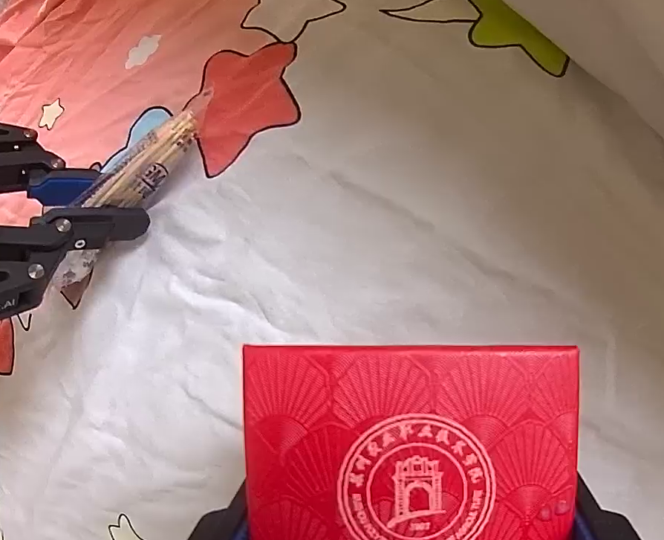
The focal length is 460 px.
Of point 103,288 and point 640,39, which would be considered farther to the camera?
point 103,288

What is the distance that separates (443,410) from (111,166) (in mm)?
188

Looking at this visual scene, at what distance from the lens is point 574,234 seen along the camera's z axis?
127 mm

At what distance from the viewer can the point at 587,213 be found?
4.99 inches

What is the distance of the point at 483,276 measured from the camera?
134 millimetres

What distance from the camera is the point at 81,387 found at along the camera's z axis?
185mm

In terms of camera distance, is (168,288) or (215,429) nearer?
(215,429)

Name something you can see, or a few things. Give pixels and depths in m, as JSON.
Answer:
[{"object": "flat red box", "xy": [412, 497], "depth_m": 0.080}, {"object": "cartoon-print bedsheet", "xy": [486, 230], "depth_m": 0.137}]

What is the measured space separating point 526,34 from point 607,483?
6.46 inches

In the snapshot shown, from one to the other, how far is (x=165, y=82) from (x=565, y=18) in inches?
7.28

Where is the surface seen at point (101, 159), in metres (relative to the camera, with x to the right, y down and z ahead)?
(-0.122, -0.062, 0.214)

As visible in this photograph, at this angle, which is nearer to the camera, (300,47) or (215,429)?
(215,429)

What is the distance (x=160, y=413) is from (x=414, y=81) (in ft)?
0.520

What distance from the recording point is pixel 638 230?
4.69 inches

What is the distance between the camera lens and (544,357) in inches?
3.23

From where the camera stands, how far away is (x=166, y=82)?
211 mm

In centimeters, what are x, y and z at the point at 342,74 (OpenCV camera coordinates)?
(0.2, -7.9, 17.3)

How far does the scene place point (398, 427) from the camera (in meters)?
0.082
